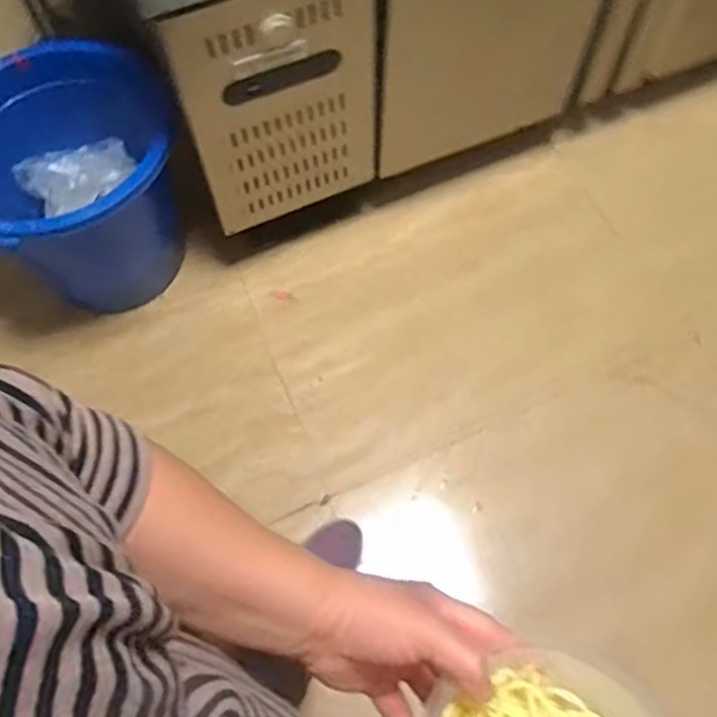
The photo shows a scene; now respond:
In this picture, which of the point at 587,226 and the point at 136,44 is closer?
the point at 136,44

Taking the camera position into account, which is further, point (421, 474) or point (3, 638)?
point (421, 474)

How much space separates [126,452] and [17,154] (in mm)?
1257

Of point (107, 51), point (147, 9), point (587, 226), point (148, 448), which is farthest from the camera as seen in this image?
point (587, 226)

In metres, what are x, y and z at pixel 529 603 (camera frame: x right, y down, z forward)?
(0.317, 0.442, 1.479)

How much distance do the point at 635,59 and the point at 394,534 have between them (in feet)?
3.77

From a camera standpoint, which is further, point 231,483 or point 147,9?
point 231,483

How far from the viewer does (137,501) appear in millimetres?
389

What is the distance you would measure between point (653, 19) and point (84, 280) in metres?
1.36

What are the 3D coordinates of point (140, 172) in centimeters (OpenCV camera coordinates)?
(-37.5, -32.0, 121.8)

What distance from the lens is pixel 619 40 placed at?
1494 mm

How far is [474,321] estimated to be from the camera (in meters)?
1.59

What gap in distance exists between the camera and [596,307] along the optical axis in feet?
5.28

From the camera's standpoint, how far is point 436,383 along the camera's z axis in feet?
5.12

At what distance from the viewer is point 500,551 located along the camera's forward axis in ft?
4.90

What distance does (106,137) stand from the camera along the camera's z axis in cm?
150.5

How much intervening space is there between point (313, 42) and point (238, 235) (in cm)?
56.0

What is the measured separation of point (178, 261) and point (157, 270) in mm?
50

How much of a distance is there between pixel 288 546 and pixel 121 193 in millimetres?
912

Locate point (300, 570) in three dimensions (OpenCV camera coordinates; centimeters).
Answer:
(-3.3, 11.5, 44.0)

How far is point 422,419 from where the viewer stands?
155.1 cm

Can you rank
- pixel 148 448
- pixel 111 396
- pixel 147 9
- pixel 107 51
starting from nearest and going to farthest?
pixel 148 448
pixel 147 9
pixel 107 51
pixel 111 396

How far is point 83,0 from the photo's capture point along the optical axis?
4.612 feet
